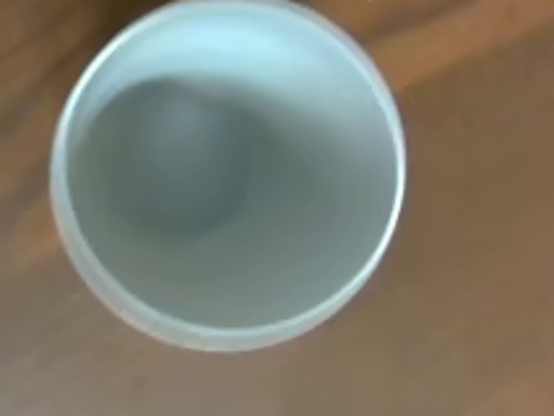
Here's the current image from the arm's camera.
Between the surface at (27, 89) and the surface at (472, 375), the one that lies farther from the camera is the surface at (472, 375).
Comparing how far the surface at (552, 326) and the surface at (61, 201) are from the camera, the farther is the surface at (552, 326).
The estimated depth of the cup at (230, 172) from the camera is 27 centimetres.
